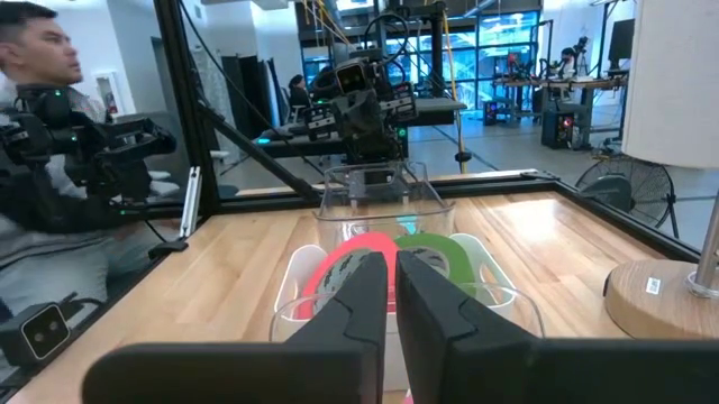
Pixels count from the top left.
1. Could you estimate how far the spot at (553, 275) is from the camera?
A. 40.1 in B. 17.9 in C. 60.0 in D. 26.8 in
B. 17.9 in
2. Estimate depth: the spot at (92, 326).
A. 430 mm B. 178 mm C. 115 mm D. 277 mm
A. 430 mm
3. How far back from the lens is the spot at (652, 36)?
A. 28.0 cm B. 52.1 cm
A. 28.0 cm
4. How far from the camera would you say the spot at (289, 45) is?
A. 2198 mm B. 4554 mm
B. 4554 mm
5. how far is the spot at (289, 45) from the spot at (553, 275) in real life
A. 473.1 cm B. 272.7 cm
A. 473.1 cm
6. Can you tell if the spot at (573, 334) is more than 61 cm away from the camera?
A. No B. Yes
A. No
